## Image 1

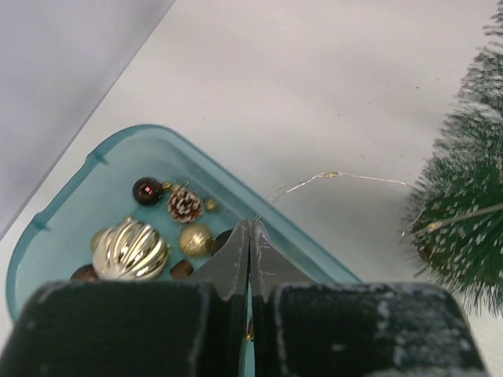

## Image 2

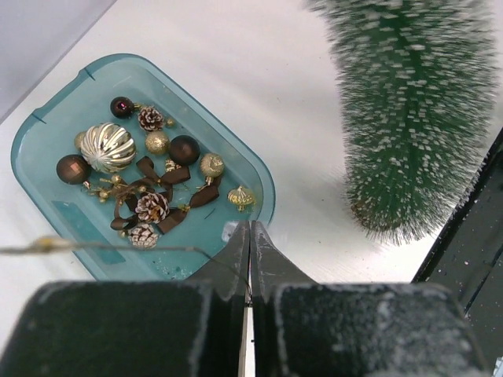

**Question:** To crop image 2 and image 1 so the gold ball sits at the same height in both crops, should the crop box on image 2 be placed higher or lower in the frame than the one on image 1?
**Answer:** higher

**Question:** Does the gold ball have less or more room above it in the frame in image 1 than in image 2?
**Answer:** more

